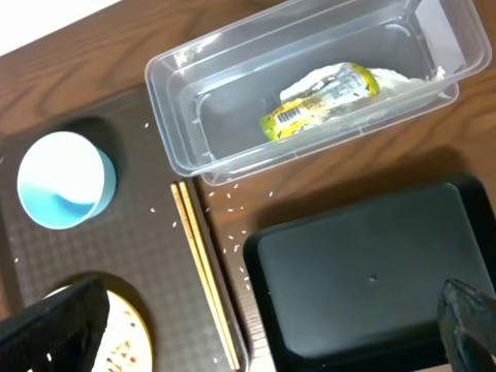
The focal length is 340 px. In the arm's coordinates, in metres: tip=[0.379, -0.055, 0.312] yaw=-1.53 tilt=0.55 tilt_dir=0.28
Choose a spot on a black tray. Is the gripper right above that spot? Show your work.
Black tray: pixel (350, 267)
Going straight down, the gripper lands at: (307, 241)
Gap right in the picture ≈ 0.050 m
Gap up in the picture ≈ -0.029 m
Picture right, in the arm's axes = (cos(yaw), sin(yaw)) = (cos(-1.53), sin(-1.53)) = (0.041, -0.999)
Picture up, in the arm's axes = (-sin(yaw), cos(yaw)) = (0.999, 0.041)
Move = gap right * picture right + gap up * picture up = 0.050 * (0.041, -0.999) + (-0.029) * (0.999, 0.041) = (-0.027, -0.051) m
Goal = tip + move = (0.379, -0.055) + (-0.027, -0.051) = (0.352, -0.106) m
Length of the move = sqrt((-0.027)^2 + (-0.051)^2) = 0.058 m
Lined up (within 0.02 m)? 0.058 >= 0.02, so no
